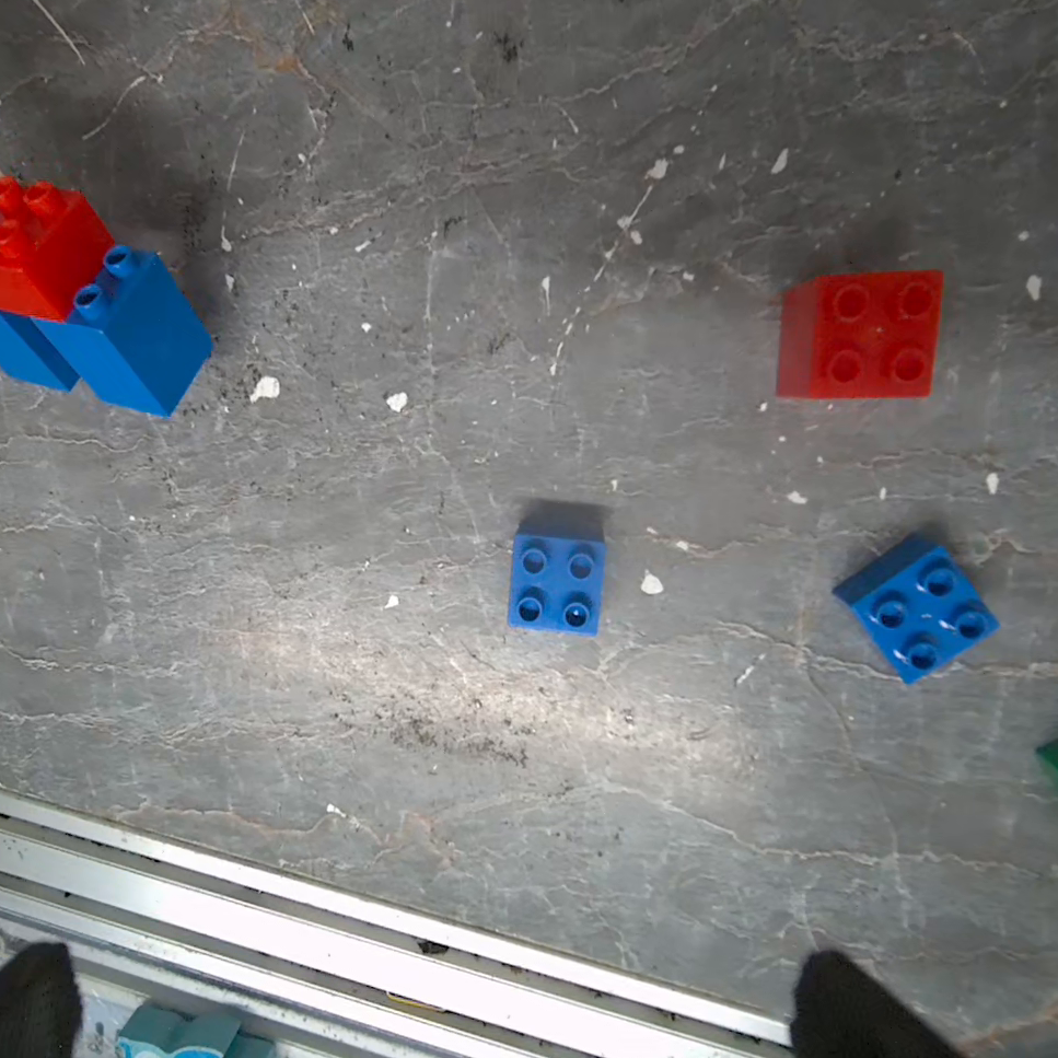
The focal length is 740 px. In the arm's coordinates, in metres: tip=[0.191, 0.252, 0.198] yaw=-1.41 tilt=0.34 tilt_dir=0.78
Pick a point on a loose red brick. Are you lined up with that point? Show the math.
Loose red brick: pixel (860, 334)
Going straight down, the gripper lands at: (545, 624)
Error right in the image ≈ 0.087 m
Error up in the image ≈ 0.088 m
Image right, in the arm's axes = (cos(yaw), sin(yaw)) = (cos(-1.41), sin(-1.41)) = (0.160, -0.987)
Image up, in the arm's axes = (-sin(yaw), cos(yaw)) = (0.987, 0.160)
Move = error right × image right + error up × image up = 0.087 × (0.160, -0.987) + 0.088 × (0.987, 0.160) = (0.101, -0.072) m
New position = tip + move = (0.191, 0.252) + (0.101, -0.072) = (0.292, 0.180) m
Length of the move = √(0.101² + (-0.072)²) = 0.124 m
Lined up (within 0.02 m)? 0.124 ≥ 0.02, so no
